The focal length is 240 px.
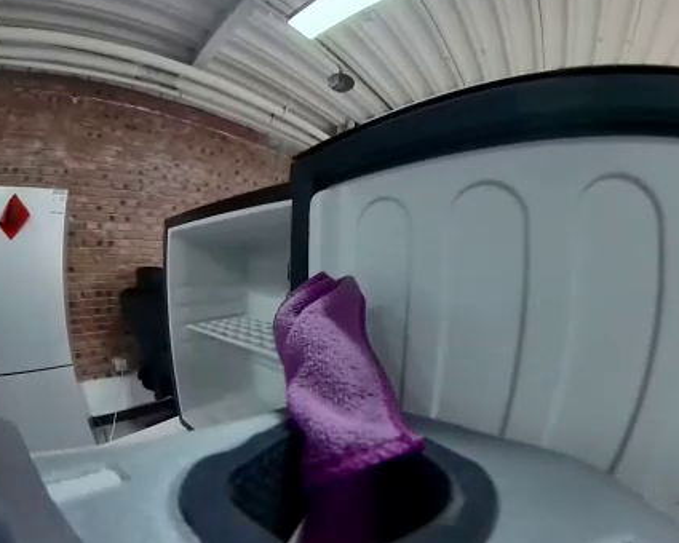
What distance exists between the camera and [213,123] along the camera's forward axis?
5.774ft

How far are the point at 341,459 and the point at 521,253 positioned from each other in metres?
0.111

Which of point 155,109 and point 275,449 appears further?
point 155,109

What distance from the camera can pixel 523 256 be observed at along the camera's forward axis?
0.305 feet

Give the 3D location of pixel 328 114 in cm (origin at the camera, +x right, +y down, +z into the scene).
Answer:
(-12.1, -169.0, 236.8)

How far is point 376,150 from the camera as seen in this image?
0.138m

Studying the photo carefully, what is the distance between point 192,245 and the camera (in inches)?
17.47

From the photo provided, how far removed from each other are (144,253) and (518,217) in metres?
1.974

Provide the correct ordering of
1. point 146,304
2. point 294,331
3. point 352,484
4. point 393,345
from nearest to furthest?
point 352,484 → point 294,331 → point 393,345 → point 146,304

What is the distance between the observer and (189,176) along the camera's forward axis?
1.658 metres

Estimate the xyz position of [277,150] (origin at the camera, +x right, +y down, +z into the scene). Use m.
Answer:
(-0.626, -1.226, 2.293)

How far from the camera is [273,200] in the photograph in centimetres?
27.1

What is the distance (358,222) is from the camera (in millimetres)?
157

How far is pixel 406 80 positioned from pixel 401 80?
42mm

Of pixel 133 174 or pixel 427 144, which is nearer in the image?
pixel 427 144

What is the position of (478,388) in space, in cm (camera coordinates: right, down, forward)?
(7.0, 5.8, 10.3)

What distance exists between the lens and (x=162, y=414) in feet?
4.353

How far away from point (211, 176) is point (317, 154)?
6.733ft

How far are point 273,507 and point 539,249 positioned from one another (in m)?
0.146

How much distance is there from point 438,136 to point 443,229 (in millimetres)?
49

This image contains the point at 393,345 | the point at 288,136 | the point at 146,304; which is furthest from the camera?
the point at 288,136

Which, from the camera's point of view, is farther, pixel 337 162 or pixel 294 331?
pixel 337 162

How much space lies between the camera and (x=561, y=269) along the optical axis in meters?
0.081
